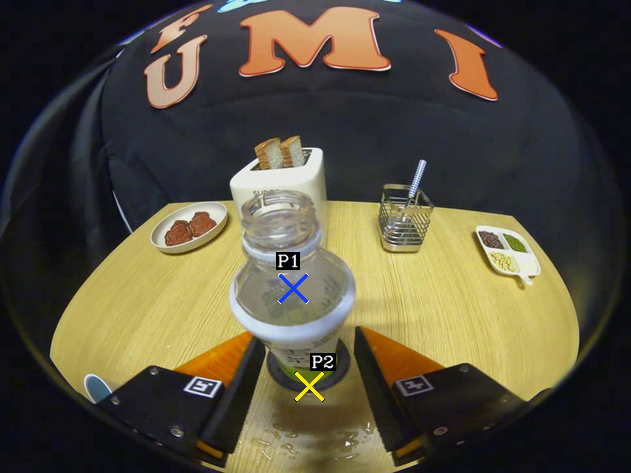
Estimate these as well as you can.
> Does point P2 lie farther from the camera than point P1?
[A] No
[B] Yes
B
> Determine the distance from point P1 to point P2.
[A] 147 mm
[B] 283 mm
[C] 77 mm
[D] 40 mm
A
